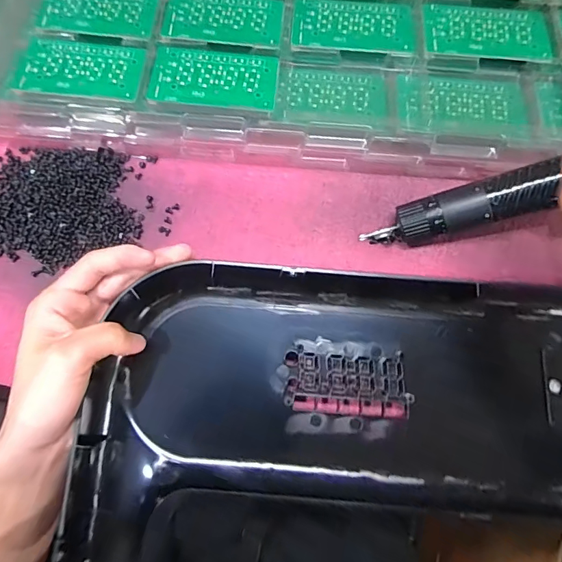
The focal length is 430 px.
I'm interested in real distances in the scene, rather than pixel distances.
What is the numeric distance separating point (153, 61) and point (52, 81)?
88 mm

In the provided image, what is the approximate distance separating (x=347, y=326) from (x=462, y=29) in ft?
0.928

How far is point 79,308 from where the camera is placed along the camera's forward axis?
26.9 centimetres

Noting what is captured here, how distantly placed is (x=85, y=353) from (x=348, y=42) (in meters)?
0.330

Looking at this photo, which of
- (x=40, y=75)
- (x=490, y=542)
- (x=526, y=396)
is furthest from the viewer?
(x=490, y=542)

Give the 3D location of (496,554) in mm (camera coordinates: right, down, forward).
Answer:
(268, 340, 615)

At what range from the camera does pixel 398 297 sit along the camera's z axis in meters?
0.325

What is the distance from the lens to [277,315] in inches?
12.51

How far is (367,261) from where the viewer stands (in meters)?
0.352

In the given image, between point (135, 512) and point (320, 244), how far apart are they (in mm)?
230

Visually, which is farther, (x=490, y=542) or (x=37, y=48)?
(x=490, y=542)

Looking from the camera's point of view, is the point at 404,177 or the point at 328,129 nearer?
the point at 328,129

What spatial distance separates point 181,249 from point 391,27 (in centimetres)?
27.9

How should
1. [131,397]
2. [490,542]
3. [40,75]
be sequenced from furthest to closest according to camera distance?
[490,542]
[40,75]
[131,397]

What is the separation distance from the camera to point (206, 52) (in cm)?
35.5

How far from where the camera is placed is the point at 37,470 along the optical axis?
10.49 inches

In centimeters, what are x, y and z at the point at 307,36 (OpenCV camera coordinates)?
(2.3, -21.8, 36.4)

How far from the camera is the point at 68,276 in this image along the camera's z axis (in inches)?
10.29

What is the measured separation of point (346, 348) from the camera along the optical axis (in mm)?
318

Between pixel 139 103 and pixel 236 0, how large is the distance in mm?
143

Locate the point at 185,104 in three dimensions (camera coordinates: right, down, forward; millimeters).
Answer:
(-81, -148, 339)

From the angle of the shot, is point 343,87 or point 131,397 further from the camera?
point 343,87

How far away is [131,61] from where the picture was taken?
34.6cm
